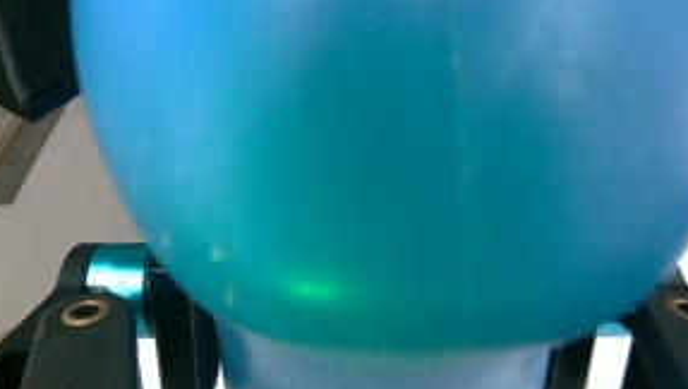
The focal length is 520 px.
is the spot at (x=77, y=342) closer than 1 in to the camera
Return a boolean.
False
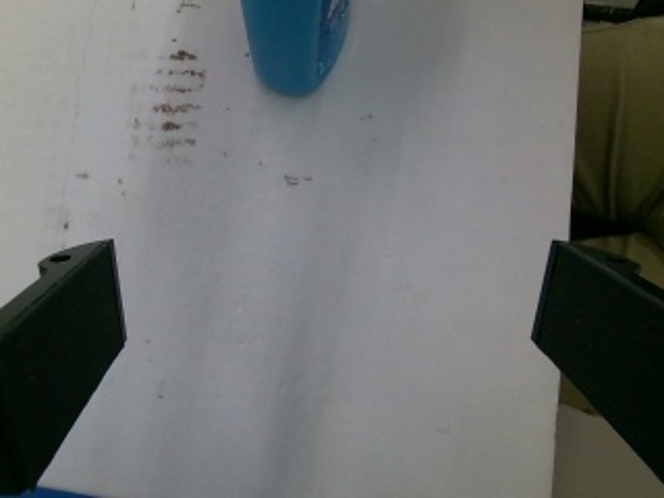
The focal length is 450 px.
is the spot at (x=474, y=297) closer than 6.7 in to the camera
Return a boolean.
False
